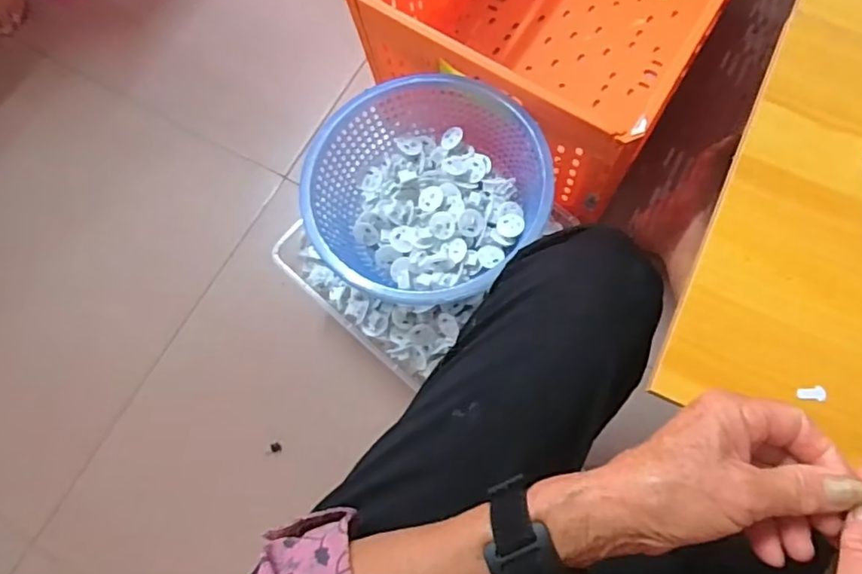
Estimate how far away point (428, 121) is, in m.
0.631
